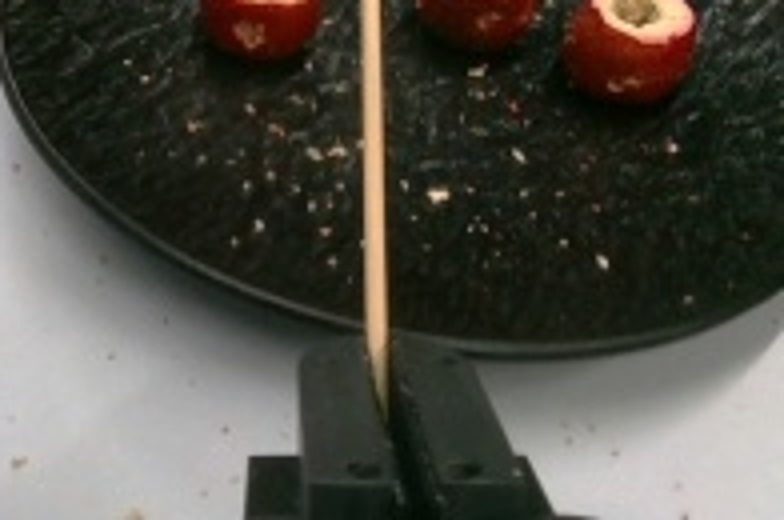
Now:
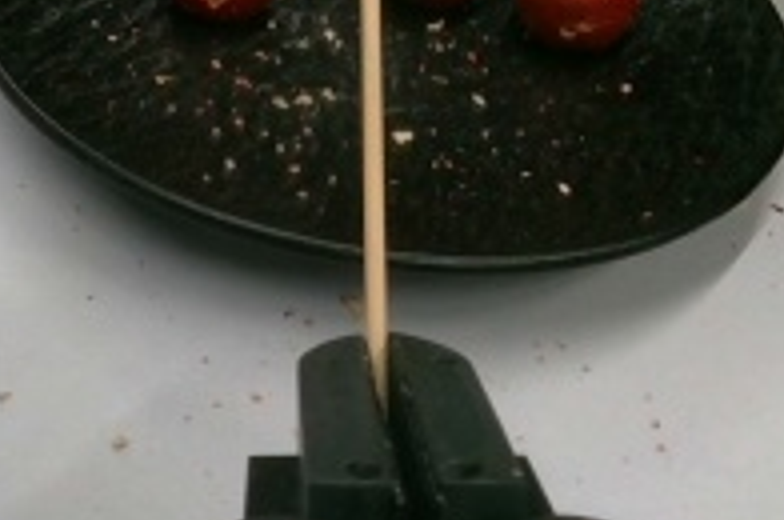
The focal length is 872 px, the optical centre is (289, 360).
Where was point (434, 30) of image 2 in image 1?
[476, 75]
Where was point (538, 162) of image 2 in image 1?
[576, 229]
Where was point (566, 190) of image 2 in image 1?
[604, 263]
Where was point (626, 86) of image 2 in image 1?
[672, 145]
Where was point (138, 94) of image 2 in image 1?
[167, 142]
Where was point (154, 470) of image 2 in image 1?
out of view
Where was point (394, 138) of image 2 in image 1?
[428, 195]
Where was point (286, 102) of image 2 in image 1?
[319, 152]
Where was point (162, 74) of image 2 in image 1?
[193, 119]
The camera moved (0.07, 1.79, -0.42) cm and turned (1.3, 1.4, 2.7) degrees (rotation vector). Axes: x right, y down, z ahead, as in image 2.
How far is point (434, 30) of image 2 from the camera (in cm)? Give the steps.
In image 1: (476, 75)
Lens distortion: small
Without the rotation = (476, 75) rotated by (-1.3, -1.4, -2.7) degrees = (440, 90)
Shift in y = 90 − 30 = 60 px
Pixels from centre = 90 − 360 = -270 px
Depth = (focal length × move down − pixels from centre × move ahead) ÷ shift = (872 × 1.79 − (-270) × (-0.42)) ÷ 60 = (1560.88 − 113.4) ÷ 60 = 1447.48 ÷ 60 = 24.1 cm
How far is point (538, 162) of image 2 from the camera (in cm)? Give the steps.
In image 1: (576, 229)
Lens distortion: small
Without the rotation = (576, 229) rotated by (-1.3, -1.4, -2.7) degrees = (546, 237)
Shift in y = 237 − 162 = 75 px
Pixels from centre = 237 − 360 = -123 px
Depth = (focal length × move down − pixels from centre × move ahead) ÷ shift = (872 × 1.79 − (-123) × (-0.42)) ÷ 75 = (1560.88 − 51.66) ÷ 75 = 1509.22 ÷ 75 = 20.1 cm
